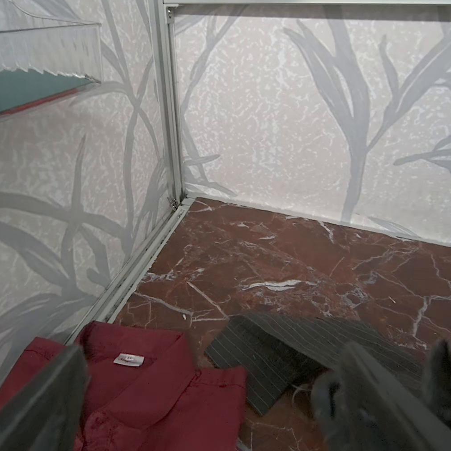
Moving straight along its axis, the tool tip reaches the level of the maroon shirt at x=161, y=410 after thirteen centimetres.
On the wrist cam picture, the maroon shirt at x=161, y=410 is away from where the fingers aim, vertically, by twenty-five centimetres down.
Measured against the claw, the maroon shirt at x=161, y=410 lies left.
